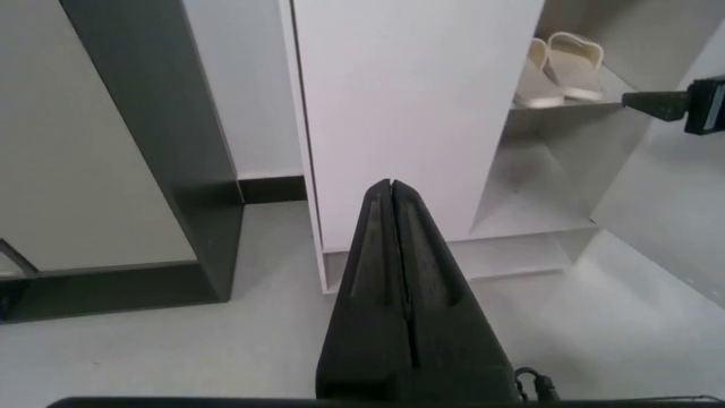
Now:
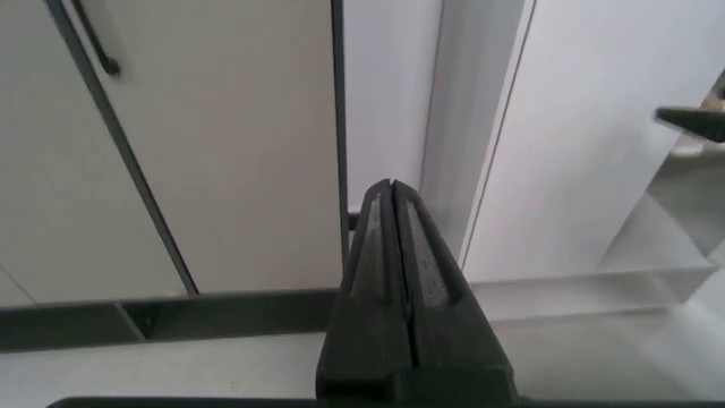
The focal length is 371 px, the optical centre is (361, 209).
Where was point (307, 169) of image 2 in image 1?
[92, 139]
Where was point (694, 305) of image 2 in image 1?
[588, 265]
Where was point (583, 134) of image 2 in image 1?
[403, 89]
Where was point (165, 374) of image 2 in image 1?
[24, 355]
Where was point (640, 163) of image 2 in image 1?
[482, 120]
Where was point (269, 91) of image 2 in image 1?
out of view
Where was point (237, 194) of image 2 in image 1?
[23, 169]
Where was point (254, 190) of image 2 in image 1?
[41, 165]
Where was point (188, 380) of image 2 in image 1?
[47, 360]
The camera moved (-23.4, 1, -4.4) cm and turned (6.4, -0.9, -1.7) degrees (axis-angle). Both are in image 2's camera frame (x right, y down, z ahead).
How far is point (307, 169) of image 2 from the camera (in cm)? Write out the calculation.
Match in image 1: (92, 139)
Lens distortion: small
Corrected for the turn = (92, 139) rotated by (-6.4, 0.9, 1.7) degrees = (106, 174)
Shift in x = 106 - 307 = -201 px
Pixels from centre = 106 - 361 = -255 px
Depth = (focal length * move right - pixels from centre * move ahead) / shift = (371 * (-23.4) - (-255) * (-4.4)) / (-201) = (-8681.4 - 1122) / (-201) = -9803.4 / (-201) = 48.8 cm
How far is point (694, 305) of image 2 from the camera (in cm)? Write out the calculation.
Match in image 1: (588, 265)
Lens distortion: small
Corrected for the turn = (588, 265) rotated by (-6.4, 0.9, 1.7) degrees = (599, 316)
Shift in x = 599 - 694 = -95 px
Pixels from centre = 599 - 361 = 238 px
Depth = (focal length * move right - pixels from centre * move ahead) / shift = (371 * (-23.4) - 238 * (-4.4)) / (-95) = (-8681.4 - (-1047.2)) / (-95) = -7634.2 / (-95) = 80.4 cm
